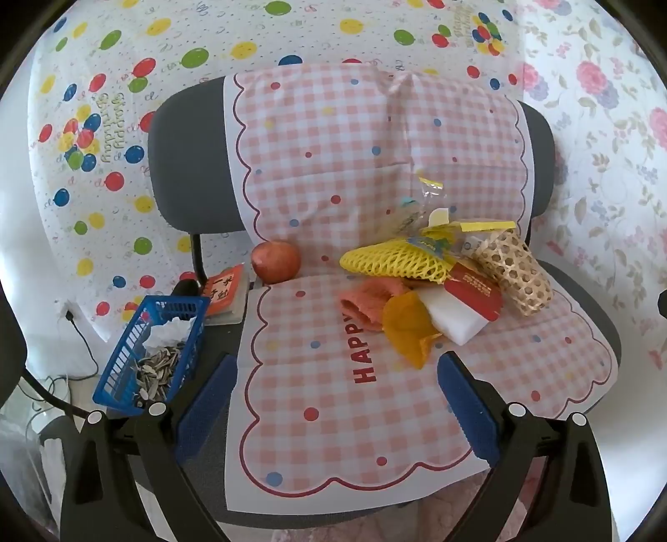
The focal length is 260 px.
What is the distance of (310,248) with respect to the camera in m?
0.447

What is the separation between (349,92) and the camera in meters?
0.309

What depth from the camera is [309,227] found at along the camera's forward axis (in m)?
0.416

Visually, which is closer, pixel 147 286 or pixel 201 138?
pixel 201 138

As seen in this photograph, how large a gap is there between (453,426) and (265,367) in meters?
0.216

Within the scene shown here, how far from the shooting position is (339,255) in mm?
450

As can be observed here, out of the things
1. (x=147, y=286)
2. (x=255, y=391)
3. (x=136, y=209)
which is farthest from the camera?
(x=147, y=286)

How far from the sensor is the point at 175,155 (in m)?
0.320

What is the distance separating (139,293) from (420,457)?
0.668 m

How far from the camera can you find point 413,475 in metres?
0.176

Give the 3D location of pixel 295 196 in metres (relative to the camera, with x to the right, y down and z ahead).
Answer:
(-0.061, -0.137, 0.379)

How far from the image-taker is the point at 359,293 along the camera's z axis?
0.315 m

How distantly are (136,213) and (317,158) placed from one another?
39.0 cm

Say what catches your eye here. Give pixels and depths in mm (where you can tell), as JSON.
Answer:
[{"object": "blue plastic basket", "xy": [154, 350], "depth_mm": 254}, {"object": "small orange book", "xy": [225, 292], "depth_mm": 355}, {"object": "pink checked cloth", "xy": [375, 417], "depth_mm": 225}, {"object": "yellow foam net", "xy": [396, 261]}, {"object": "apple", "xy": [276, 262], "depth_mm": 398}, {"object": "orange foam net", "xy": [407, 323]}]

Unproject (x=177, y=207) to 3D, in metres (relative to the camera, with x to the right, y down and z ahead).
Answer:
(-0.265, -0.131, 0.361)

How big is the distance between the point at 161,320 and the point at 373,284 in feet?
0.999

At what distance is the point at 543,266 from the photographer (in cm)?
43.2

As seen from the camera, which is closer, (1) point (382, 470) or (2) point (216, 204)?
(1) point (382, 470)
